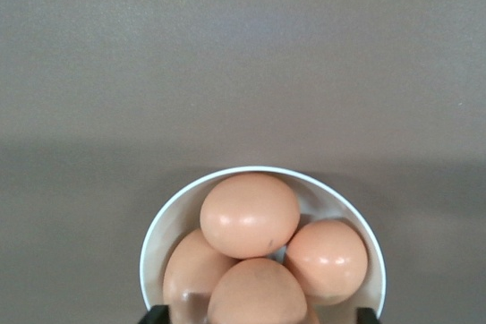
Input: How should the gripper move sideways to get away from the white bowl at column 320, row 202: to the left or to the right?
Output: Left
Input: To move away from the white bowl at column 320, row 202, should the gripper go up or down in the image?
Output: Down
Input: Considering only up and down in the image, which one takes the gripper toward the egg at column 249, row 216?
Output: Up
